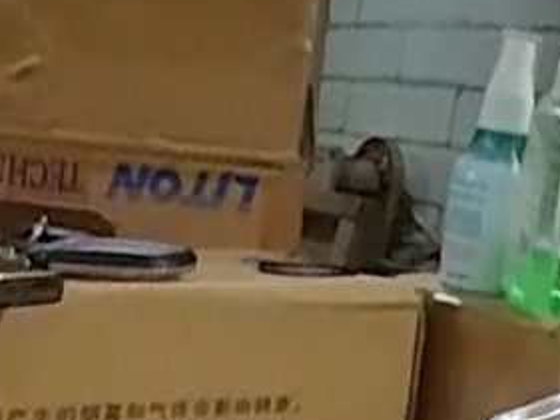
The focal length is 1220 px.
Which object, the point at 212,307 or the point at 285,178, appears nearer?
the point at 212,307

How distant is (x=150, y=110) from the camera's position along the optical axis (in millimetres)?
827

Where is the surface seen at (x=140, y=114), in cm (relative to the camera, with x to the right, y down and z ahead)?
(-9.5, -6.5, 82.7)

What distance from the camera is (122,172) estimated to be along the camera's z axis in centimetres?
72.4

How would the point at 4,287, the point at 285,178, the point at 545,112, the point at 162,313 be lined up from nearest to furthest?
the point at 4,287 < the point at 162,313 < the point at 545,112 < the point at 285,178

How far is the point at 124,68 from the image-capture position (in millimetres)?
781

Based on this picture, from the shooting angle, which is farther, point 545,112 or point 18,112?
point 18,112

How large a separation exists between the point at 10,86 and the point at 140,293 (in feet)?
0.981

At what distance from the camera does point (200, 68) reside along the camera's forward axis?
82.4 centimetres

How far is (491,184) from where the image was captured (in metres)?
0.574

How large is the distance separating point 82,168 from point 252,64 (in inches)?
6.54

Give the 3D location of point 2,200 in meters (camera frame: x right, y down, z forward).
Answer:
(-0.168, -0.006, 0.732)

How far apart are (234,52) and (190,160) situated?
0.126 meters

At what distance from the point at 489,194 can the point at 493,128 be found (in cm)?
3.5

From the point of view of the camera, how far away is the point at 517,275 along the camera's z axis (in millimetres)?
568

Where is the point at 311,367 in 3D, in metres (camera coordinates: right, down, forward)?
(0.014, 0.067, 0.518)

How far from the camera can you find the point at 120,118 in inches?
32.28

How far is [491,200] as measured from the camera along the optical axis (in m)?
0.572

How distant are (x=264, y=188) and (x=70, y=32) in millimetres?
148

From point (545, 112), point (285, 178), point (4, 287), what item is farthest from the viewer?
point (285, 178)

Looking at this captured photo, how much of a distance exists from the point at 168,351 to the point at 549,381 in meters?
0.165

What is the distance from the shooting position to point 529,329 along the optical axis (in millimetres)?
517

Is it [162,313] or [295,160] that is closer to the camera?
[162,313]
